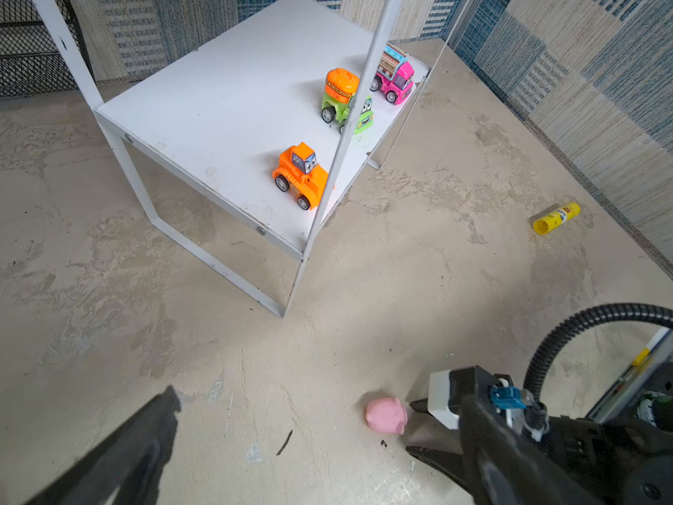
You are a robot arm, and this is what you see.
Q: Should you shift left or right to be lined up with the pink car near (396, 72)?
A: Right for the pink car near (396, 72).
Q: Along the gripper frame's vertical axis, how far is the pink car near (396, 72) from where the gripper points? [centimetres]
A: It's 10.5 centimetres up.
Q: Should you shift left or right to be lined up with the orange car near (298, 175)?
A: Left for the orange car near (298, 175).
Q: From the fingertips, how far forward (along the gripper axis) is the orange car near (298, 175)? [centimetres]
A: About 14.8 centimetres, forward only.
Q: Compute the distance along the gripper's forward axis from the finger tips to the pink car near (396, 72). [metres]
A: I'd say 0.262 metres.
